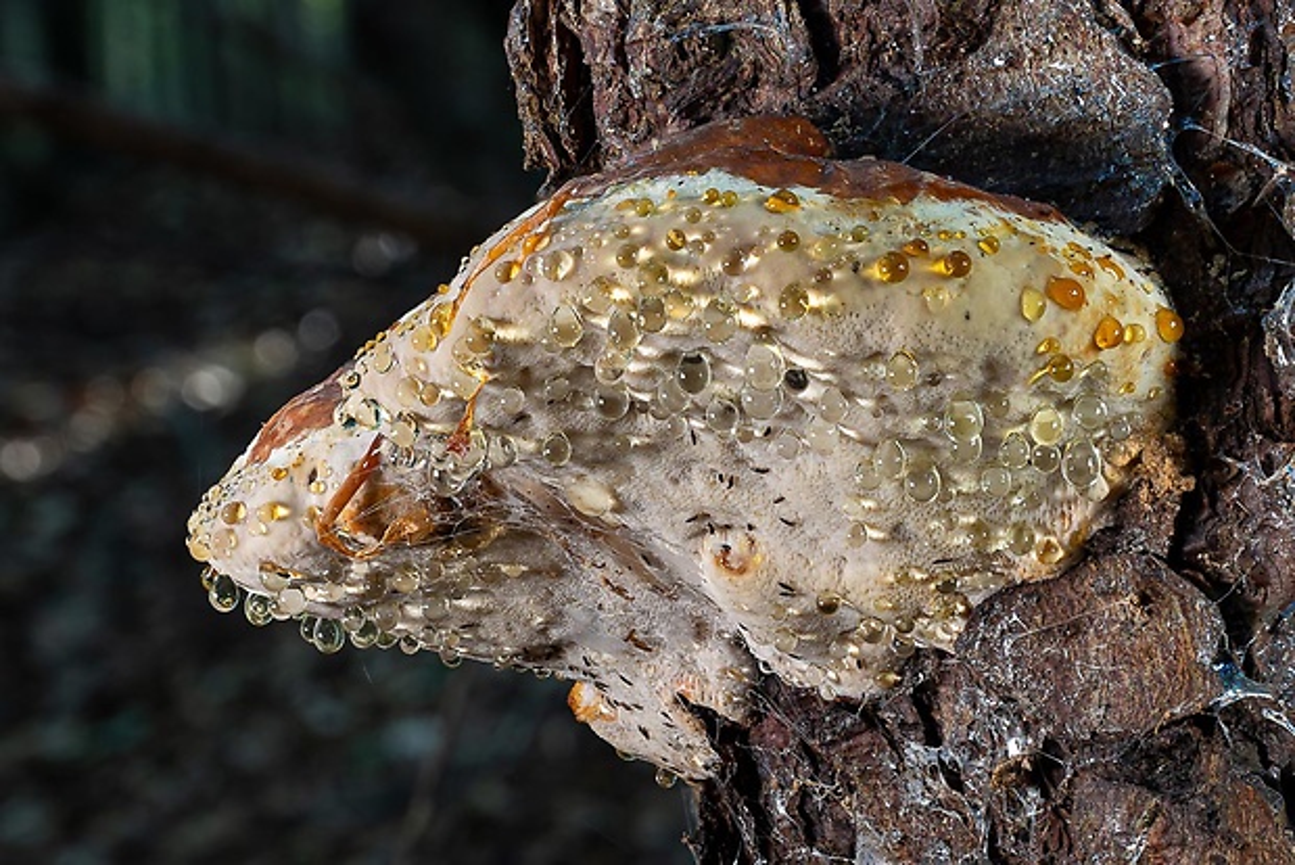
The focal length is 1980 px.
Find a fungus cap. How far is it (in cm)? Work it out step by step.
Location: (707, 435)
Opposite edges: (197, 552), (1174, 326)
Size in the image = √((1174 − 197)² + (552 − 326)²) = 1003 px
True size ≈ 11.0 cm
Distance from the camera = focal length × true size / size in the image = 1980 × 11.0 / 1003 = 21.7 cm
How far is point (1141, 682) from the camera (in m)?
0.226
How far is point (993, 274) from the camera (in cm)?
20.0
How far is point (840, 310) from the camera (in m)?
0.198
